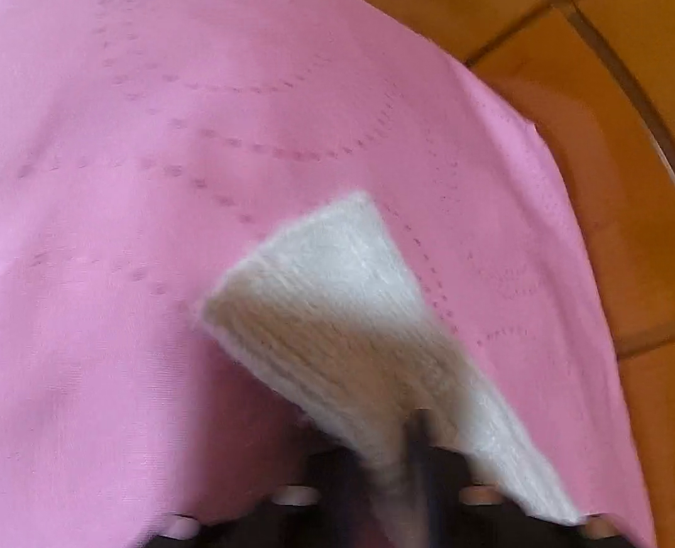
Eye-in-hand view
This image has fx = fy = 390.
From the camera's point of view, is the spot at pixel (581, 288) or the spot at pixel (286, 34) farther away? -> spot at pixel (581, 288)
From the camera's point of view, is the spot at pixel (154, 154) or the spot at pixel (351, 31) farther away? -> spot at pixel (351, 31)
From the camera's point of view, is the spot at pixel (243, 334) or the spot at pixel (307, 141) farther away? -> spot at pixel (307, 141)
